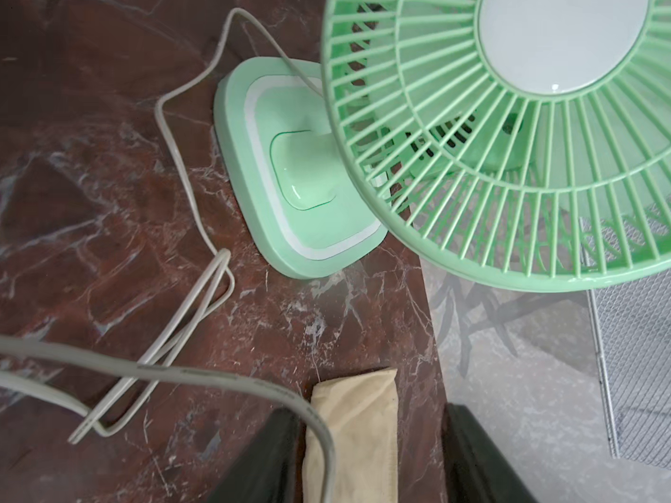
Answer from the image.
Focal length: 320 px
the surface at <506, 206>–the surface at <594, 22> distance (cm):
7
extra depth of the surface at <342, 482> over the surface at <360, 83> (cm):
15
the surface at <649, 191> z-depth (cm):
11
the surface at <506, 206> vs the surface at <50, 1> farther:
surface at <50, 1>
